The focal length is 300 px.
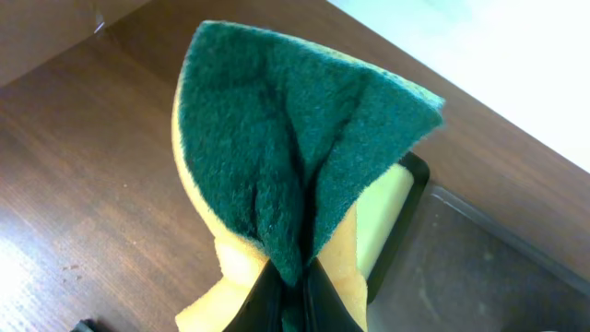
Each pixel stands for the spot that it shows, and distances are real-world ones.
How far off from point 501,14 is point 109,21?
0.713 meters

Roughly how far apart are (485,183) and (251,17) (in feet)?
1.910

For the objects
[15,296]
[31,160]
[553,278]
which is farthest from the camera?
[553,278]

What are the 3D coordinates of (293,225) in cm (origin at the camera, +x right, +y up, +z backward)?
(-0.1, -1.7, -8.6)

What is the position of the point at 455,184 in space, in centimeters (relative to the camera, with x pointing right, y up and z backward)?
(30.1, -3.4, -55.9)

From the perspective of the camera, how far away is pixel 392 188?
0.522 meters

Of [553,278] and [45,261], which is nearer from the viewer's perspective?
[45,261]

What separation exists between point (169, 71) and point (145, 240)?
29.8 centimetres

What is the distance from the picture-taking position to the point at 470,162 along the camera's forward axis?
58.9 centimetres

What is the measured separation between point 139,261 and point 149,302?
0.056 m

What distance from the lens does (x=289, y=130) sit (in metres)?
0.091

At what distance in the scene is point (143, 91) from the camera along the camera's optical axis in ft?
1.659

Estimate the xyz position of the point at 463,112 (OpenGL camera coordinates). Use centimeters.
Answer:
(36.4, 11.9, -64.4)

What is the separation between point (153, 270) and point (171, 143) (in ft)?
0.637

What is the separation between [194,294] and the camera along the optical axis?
398mm

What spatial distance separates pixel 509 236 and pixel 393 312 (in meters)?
0.273

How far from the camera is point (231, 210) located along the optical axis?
0.284 feet

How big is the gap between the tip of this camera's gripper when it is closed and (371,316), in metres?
0.398

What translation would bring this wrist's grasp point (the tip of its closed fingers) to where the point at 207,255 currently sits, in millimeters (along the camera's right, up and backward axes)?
(-123, -92, -326)

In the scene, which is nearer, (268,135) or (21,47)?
(268,135)

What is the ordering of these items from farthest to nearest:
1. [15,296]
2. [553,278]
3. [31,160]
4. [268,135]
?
1. [553,278]
2. [31,160]
3. [15,296]
4. [268,135]

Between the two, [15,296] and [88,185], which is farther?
[88,185]

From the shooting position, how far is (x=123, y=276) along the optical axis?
39.0 centimetres

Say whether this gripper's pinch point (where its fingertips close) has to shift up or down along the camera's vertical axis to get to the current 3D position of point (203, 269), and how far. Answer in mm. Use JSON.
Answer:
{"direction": "down", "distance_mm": 109}

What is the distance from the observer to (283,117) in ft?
0.297

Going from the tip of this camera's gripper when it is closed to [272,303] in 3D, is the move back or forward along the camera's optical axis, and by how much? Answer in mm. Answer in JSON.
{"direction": "back", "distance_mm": 30}

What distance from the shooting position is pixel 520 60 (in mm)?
568
